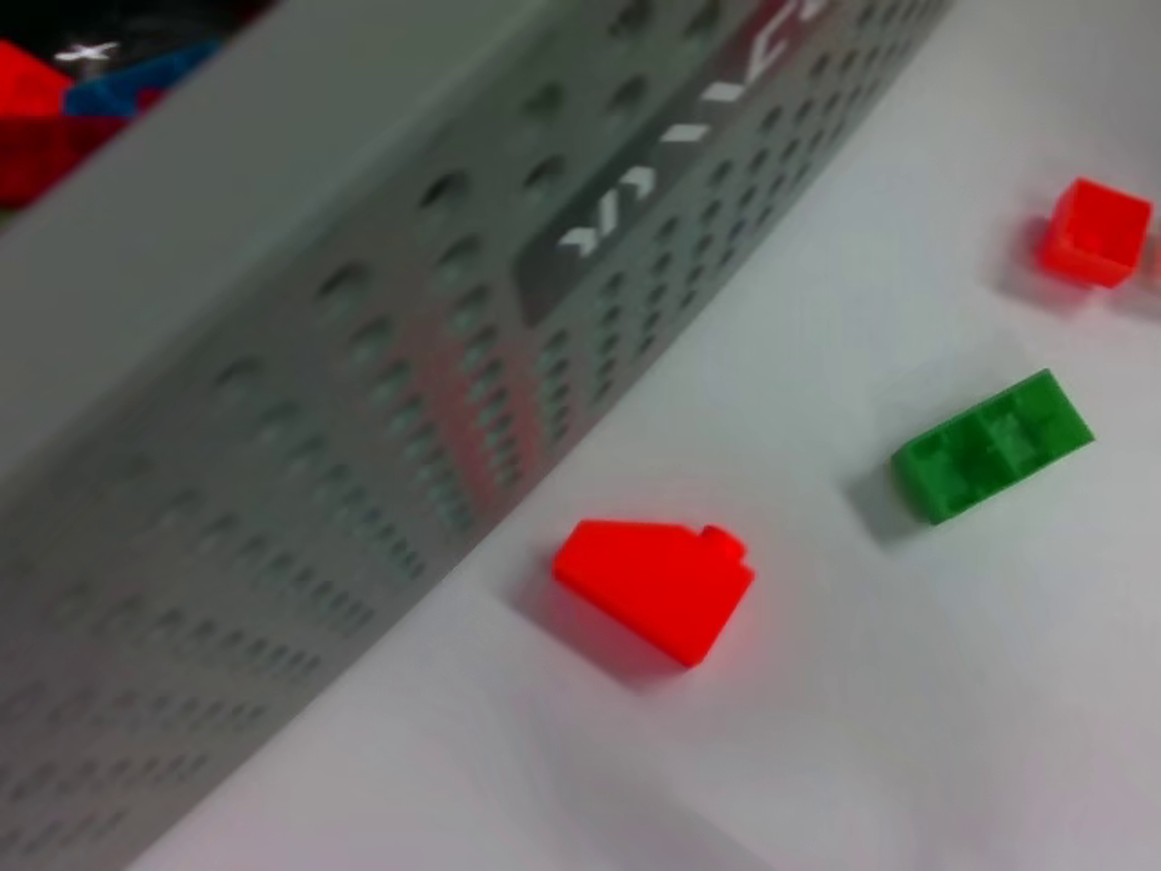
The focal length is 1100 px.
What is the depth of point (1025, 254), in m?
0.227
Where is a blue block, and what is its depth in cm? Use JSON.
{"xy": [111, 95], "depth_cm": 22.2}
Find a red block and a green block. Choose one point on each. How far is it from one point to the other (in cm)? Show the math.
Red block: pixel (672, 581), depth ≈ 19.5 cm
Green block: pixel (993, 445), depth ≈ 20.4 cm
Offset across the image ≈ 6.4 cm
Depth offset = 20.4 - 19.5 = 0.9 cm
Distance = √(offset across the image² + depth offset²) = √(6.4² + 0.9²) = 6.5 cm
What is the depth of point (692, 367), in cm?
22.0
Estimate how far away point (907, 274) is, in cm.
22.6
